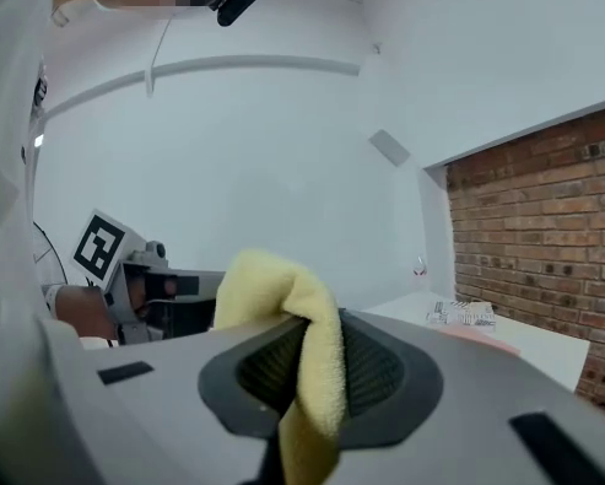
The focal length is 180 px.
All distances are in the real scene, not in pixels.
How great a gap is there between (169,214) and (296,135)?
72.1 centimetres

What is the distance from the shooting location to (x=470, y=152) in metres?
0.54

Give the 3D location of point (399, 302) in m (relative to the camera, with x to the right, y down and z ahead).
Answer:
(0.465, 0.304, 0.824)

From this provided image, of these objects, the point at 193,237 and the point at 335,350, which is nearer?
the point at 335,350

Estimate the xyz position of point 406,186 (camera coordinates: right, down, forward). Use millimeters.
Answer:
(566, -302, 884)

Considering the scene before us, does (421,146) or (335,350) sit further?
(421,146)

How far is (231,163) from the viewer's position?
810 millimetres

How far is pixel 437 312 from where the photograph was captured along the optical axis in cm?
59.4

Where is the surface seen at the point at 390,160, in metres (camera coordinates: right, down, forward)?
(0.505, -0.470, 0.927)

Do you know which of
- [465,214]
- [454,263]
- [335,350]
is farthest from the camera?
[454,263]

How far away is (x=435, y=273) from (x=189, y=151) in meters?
1.39

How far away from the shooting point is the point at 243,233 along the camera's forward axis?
0.84 m

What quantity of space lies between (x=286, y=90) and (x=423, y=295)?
51.52 inches

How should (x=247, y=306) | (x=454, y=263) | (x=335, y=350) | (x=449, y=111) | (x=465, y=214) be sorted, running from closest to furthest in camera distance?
(x=335, y=350), (x=247, y=306), (x=449, y=111), (x=465, y=214), (x=454, y=263)

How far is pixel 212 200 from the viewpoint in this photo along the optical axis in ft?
2.65

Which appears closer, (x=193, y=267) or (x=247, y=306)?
(x=247, y=306)

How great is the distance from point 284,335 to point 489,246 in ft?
3.35

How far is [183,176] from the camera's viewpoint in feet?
2.56

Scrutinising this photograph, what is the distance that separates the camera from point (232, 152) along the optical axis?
0.81m

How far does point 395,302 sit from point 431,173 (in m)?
0.71

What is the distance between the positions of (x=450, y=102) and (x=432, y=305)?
0.88 m

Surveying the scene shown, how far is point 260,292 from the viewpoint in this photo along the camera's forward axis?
0.11 m

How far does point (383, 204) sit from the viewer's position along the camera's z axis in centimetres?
92.9
